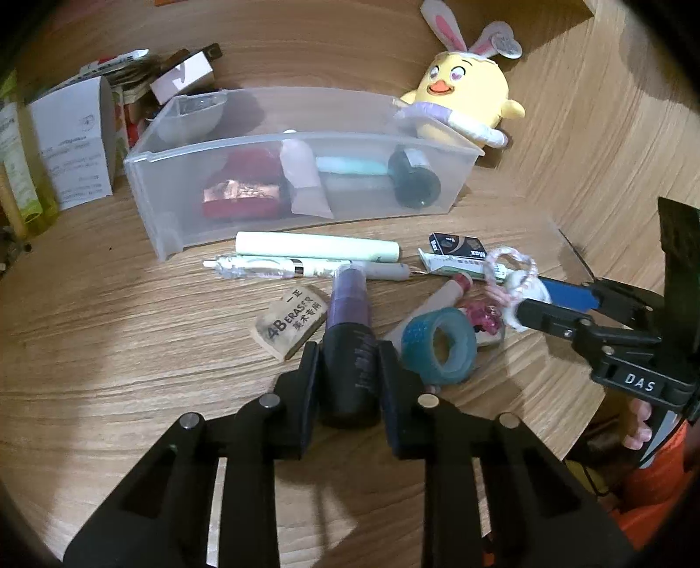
Out of the surface at (386, 334) and the surface at (292, 389), which one is the farther away? Answer in a sentence.

The surface at (386, 334) is farther.

Give the depth of the surface at (312, 93) relative to the camera. A rough figure will do. Tell me briefly.

Estimated at 0.24 m.

Could you work out the distance between the surface at (260, 160) and the surface at (324, 272)? A rough figure will do. Answer in a sentence.

My estimate is 0.08 m.

Compared with the surface at (260, 160), is the surface at (324, 272) farther from the camera?

yes

I'm wondering how far the surface at (386, 334) is from the surface at (312, 93). A rough figure will do. Answer in a sentence.

I'd say 0.26 m.

